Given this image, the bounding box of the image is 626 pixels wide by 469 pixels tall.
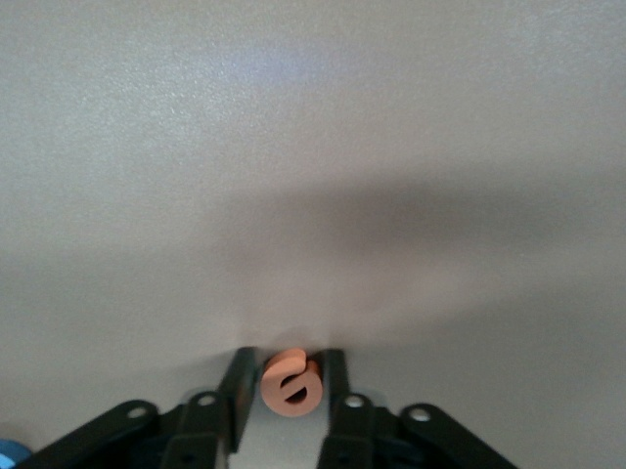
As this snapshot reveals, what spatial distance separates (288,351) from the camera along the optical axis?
15.6 centimetres

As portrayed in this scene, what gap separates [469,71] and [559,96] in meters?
0.03

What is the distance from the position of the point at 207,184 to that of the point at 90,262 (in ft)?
0.19

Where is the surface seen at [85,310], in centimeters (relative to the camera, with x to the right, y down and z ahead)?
(-9.6, 3.1, 15.7)

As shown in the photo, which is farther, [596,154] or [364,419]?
[596,154]

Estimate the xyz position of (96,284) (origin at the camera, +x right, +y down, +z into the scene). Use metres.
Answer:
(-0.090, 0.020, 0.154)

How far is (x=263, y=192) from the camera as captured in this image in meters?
0.14

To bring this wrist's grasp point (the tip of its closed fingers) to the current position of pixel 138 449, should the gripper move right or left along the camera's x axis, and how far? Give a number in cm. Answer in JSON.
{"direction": "left", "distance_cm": 3.8}

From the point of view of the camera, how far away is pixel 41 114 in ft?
0.46

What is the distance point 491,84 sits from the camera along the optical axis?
0.13 meters

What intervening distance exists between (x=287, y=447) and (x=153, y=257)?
0.10m

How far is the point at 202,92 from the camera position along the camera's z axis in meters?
0.14

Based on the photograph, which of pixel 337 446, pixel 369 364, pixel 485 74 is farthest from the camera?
pixel 369 364

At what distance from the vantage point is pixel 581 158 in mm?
138

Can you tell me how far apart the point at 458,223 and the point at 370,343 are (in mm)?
60

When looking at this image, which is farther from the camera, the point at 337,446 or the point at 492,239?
the point at 492,239

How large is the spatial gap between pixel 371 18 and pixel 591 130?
0.291 ft

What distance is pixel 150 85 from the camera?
137 millimetres

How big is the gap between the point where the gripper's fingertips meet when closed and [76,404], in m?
0.10

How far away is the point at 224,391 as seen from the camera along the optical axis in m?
0.13

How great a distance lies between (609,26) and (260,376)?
0.18 m

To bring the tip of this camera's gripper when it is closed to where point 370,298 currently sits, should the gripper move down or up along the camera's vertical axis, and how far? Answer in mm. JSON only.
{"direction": "up", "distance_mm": 35}

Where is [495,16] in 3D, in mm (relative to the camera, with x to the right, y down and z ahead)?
(62, -76, 129)

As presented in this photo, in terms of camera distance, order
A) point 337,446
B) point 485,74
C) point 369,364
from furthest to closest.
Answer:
point 369,364, point 485,74, point 337,446

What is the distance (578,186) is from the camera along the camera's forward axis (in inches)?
5.50

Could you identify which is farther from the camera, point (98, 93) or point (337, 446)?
point (98, 93)

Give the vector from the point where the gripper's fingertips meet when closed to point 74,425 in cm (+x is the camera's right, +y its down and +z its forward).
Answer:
(-9.7, 2.6, 0.5)
